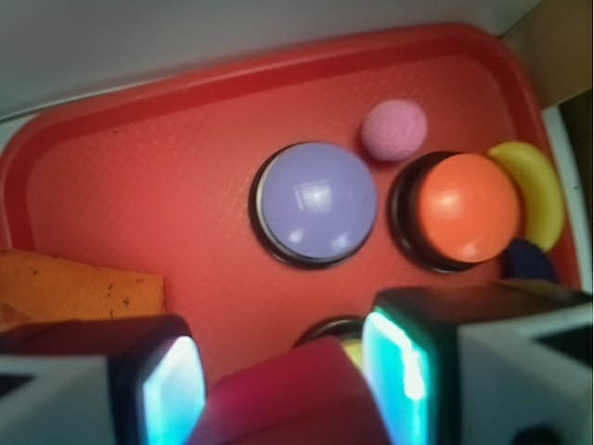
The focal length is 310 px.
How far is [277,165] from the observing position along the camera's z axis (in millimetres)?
186

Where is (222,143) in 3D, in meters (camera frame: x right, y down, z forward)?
(-0.042, -0.059, 0.216)

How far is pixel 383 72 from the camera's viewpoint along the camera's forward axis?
229 mm

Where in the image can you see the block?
(292, 403)

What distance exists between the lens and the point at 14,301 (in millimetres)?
163

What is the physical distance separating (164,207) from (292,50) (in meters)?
0.14

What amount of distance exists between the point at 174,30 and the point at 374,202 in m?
0.17

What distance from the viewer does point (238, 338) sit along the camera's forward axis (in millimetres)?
206

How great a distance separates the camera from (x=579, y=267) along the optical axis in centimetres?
21.5

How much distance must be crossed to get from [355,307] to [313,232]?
7.0 centimetres

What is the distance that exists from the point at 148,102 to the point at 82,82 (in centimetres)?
5.4

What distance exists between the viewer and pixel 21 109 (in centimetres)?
21.4

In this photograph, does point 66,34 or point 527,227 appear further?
point 527,227

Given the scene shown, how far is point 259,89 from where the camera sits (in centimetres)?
21.9

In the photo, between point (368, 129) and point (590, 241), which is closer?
point (368, 129)

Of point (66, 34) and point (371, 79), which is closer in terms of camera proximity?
point (66, 34)

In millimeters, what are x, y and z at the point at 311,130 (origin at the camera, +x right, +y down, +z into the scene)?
(21, -70, 222)

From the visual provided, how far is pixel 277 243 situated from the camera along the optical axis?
0.625 feet
